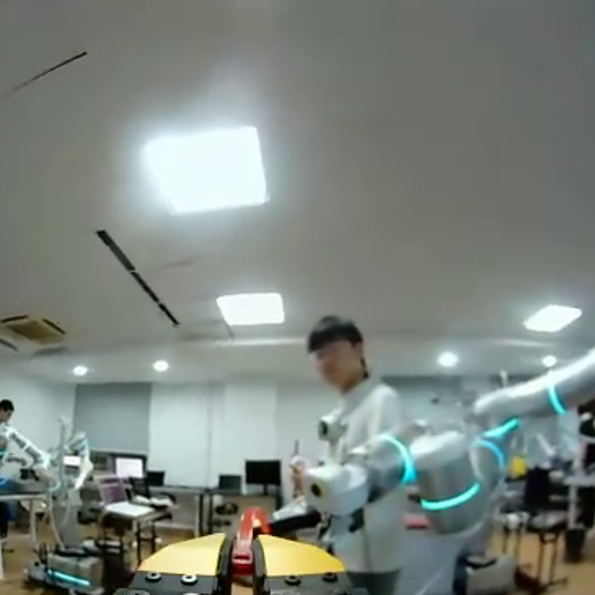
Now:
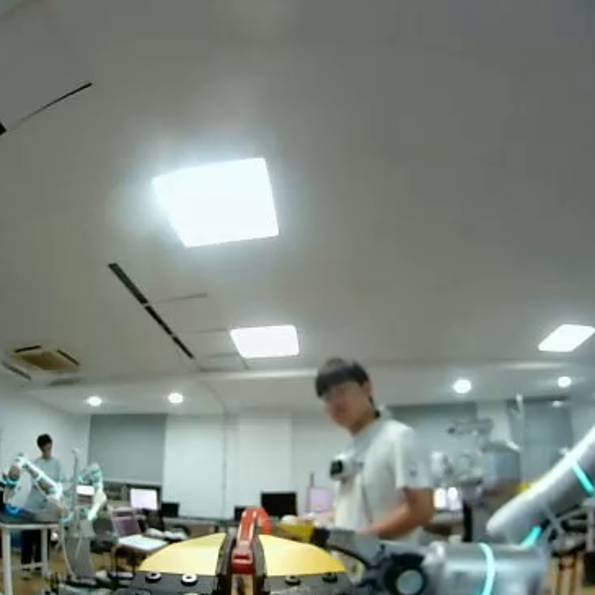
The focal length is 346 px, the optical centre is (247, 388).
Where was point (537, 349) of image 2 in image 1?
[523, 327]
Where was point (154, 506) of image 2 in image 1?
[139, 474]
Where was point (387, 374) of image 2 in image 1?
[375, 342]
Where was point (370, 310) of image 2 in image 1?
[357, 280]
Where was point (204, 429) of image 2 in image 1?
[189, 397]
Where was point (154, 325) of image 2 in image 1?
[140, 292]
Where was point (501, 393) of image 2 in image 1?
[486, 368]
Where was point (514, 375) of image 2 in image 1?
[500, 351]
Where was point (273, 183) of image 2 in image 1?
[263, 152]
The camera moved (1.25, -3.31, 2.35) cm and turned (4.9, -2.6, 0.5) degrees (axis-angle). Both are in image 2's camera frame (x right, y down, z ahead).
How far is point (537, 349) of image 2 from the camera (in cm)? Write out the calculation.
Match in image 1: (523, 327)
Lens distortion: too large to triangulate
Depth: about 330.3 cm
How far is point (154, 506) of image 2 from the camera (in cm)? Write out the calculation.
Match in image 1: (139, 474)
Lens distortion: too large to triangulate
Depth: about 505.9 cm
